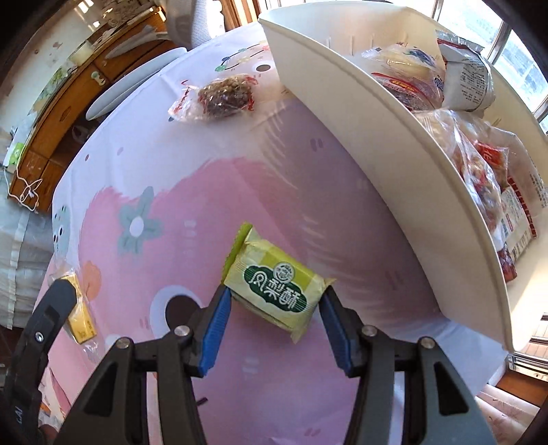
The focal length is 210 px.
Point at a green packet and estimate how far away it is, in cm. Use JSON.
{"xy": [271, 283], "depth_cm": 11.0}
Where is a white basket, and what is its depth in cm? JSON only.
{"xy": [417, 181], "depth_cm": 8.6}
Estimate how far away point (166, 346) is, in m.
0.064
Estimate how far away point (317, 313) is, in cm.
14.2
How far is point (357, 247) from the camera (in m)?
0.146
